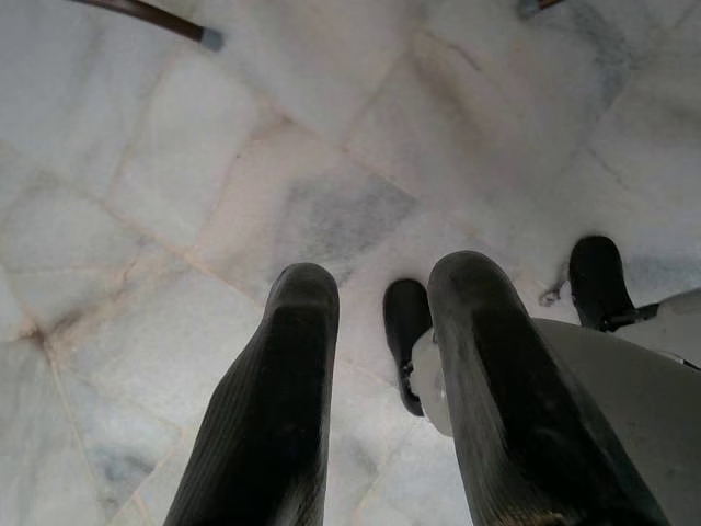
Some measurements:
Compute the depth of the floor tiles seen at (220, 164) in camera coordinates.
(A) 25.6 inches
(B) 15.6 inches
(A)
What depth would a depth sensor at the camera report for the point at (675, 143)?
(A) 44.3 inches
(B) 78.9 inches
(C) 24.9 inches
(C)
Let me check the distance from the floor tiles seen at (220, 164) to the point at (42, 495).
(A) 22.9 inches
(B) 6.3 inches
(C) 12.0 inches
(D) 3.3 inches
(A)
